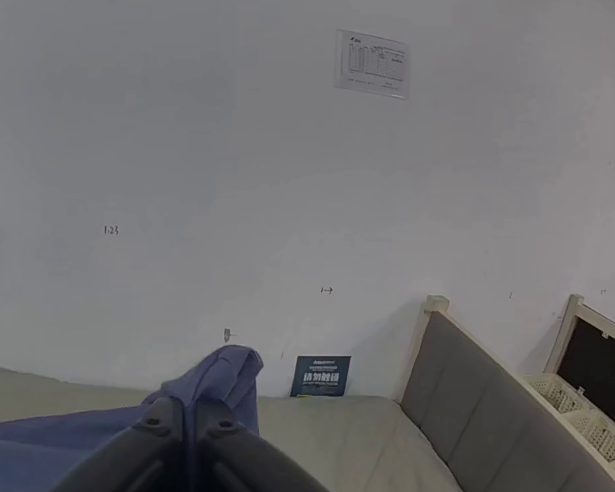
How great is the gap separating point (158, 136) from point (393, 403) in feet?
3.43

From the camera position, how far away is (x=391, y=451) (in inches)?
35.69

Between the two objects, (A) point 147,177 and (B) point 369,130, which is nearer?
(A) point 147,177

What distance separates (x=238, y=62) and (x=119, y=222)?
51.9cm

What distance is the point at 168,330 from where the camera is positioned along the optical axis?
3.280 ft

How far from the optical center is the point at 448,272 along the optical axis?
1197 mm

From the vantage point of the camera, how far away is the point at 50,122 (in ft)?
2.54

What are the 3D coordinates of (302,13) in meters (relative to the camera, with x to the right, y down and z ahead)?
(0.021, -0.602, 0.883)

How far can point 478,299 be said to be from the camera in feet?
4.15

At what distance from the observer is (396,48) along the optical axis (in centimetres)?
97.5

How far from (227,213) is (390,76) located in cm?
59.1

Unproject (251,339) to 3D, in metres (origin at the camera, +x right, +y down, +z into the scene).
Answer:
(-0.156, 0.273, 1.074)

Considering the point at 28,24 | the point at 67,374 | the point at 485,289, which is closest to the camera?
the point at 28,24

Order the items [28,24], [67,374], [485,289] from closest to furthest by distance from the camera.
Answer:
[28,24]
[67,374]
[485,289]

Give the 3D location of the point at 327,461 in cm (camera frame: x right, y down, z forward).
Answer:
(7.6, 52.0, 84.6)

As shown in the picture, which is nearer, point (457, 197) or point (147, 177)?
point (147, 177)

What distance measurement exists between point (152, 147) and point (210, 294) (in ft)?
1.40

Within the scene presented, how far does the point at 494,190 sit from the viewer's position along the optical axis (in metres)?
1.17

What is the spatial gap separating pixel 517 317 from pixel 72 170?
5.219ft

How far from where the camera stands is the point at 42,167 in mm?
794

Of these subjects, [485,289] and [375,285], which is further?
[485,289]

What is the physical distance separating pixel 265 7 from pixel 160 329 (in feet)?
3.03

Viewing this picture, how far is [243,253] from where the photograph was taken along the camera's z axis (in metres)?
1.00
